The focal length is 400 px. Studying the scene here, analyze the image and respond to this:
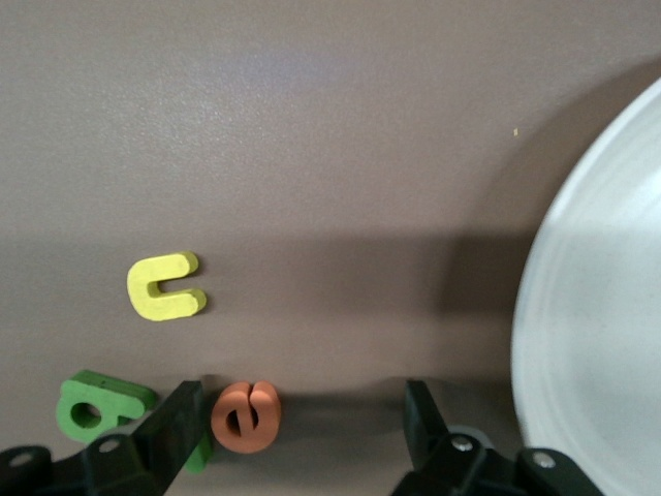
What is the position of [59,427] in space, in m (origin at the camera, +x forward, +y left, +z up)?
(0.158, 0.109, -0.071)

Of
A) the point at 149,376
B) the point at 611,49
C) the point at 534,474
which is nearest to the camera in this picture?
the point at 534,474

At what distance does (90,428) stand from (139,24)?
149 millimetres

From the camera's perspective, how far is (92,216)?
0.15m

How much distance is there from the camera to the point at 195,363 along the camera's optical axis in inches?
6.00

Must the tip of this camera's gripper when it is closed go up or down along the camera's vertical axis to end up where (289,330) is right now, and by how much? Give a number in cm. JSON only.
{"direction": "up", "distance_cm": 3.0}

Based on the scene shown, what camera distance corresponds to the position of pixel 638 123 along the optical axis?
0.12 m

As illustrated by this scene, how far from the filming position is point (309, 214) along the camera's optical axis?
144 mm

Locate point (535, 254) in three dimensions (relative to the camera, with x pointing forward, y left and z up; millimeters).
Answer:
(115, -59, -1)

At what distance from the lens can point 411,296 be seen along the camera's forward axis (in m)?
0.14

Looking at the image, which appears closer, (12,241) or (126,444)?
(126,444)

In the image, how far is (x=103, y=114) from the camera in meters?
0.14

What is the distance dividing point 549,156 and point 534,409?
0.09 m

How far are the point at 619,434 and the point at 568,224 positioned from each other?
82 millimetres

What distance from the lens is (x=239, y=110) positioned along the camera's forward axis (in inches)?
5.52

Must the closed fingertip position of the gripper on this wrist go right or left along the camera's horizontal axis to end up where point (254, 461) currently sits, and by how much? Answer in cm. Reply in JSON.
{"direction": "left", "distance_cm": 2.0}

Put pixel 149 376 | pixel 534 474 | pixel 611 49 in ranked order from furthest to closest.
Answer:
pixel 149 376
pixel 611 49
pixel 534 474

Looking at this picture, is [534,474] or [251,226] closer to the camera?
[534,474]

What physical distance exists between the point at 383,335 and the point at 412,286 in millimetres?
21

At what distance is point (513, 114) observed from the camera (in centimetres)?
13.6

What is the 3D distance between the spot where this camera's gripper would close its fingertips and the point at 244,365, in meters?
0.03

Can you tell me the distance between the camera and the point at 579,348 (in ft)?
0.46

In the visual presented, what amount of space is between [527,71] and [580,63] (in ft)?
0.06

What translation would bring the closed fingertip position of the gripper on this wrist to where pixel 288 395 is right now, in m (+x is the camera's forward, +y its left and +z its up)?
(-0.011, 0.006, 0.004)

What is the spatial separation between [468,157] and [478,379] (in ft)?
0.27

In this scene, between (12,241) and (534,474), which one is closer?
(534,474)

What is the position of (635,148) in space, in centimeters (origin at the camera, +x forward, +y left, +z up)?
(12.9, -9.8, 3.3)
